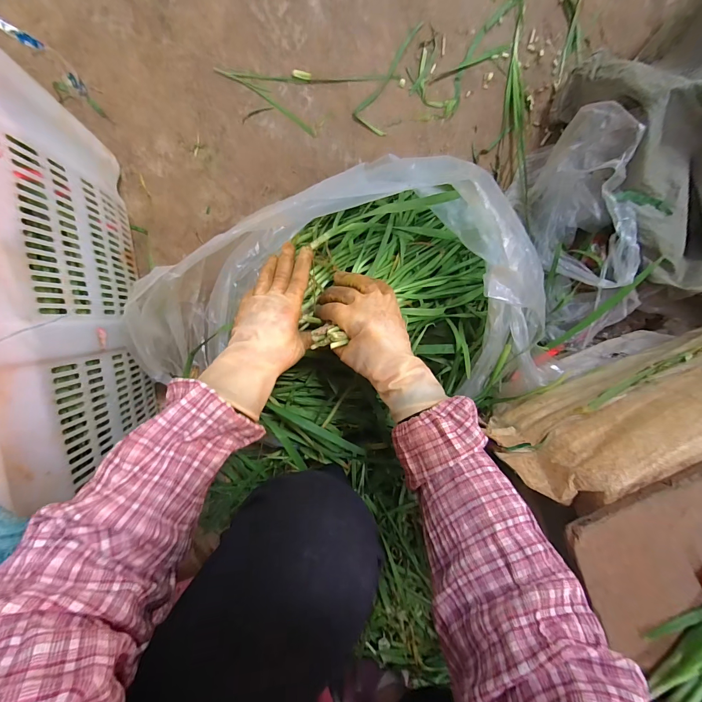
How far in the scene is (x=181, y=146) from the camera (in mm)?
553

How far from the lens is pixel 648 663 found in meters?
0.295

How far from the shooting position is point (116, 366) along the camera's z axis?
1.467 ft

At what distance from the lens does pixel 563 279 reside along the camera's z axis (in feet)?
1.865

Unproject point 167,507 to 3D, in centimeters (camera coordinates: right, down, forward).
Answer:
(-14.3, 12.2, 25.8)

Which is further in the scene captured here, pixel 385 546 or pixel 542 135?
pixel 542 135

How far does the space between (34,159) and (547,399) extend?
2.106ft

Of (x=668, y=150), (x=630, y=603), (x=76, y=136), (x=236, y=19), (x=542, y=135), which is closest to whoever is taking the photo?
(x=630, y=603)

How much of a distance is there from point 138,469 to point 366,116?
62.2 cm

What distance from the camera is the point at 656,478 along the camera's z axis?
0.983ft

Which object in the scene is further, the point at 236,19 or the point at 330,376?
the point at 236,19

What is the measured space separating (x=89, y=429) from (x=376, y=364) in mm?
339

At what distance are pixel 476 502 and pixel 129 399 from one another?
466mm

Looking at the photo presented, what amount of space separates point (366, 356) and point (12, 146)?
1.311ft

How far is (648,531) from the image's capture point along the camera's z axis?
292 mm

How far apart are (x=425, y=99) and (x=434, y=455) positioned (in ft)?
2.006

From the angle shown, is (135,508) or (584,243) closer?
(135,508)

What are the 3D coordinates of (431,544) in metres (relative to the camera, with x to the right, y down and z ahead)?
(0.074, 0.177, 0.304)

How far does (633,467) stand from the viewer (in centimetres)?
30.0

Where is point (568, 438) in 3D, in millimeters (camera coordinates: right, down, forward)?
(230, 92, 350)

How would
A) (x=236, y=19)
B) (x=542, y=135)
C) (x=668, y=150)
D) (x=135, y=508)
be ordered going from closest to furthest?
(x=135, y=508), (x=668, y=150), (x=236, y=19), (x=542, y=135)

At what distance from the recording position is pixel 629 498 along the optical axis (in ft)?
0.960

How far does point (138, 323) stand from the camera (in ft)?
1.438
